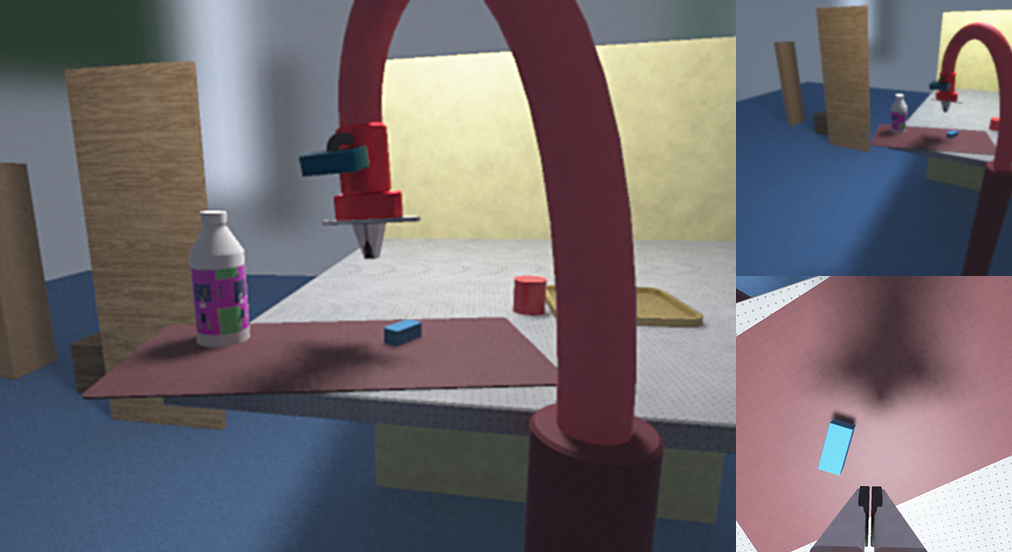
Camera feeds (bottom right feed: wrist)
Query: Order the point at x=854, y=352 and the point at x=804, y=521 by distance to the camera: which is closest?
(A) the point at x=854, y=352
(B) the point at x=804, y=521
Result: (A)
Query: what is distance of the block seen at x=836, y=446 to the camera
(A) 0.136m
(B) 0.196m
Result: (B)
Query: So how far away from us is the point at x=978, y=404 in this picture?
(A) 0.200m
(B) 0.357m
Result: (A)
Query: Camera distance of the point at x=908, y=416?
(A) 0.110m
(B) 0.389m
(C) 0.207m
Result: (C)
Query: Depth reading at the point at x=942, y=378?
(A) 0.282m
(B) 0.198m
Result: (B)
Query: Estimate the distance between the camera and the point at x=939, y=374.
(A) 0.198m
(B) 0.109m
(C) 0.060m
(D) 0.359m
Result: (A)
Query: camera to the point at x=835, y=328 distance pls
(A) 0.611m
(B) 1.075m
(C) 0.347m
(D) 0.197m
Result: (D)
